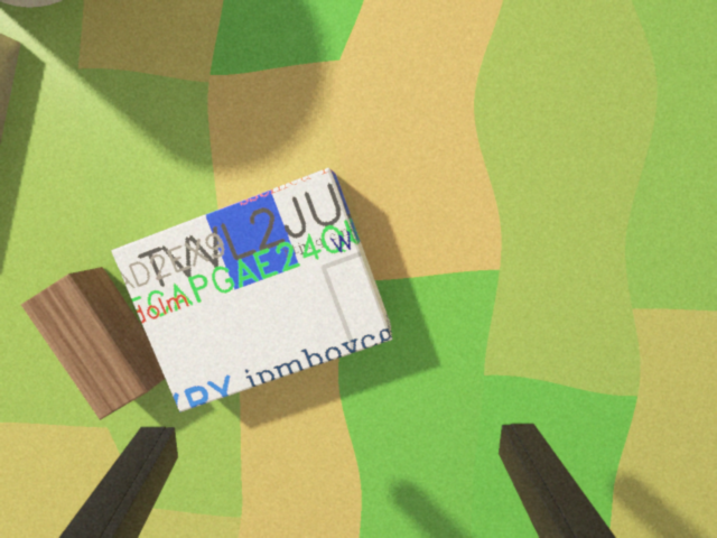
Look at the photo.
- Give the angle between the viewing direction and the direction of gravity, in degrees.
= 8
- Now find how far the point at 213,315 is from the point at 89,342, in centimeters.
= 5
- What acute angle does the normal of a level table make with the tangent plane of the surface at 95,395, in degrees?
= 90
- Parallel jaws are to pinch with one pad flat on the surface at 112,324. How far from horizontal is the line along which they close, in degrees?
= 0
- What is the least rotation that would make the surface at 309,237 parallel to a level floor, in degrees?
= 0
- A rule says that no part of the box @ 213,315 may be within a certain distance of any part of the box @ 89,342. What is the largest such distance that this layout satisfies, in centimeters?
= 1
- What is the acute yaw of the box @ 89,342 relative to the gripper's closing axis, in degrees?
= 58
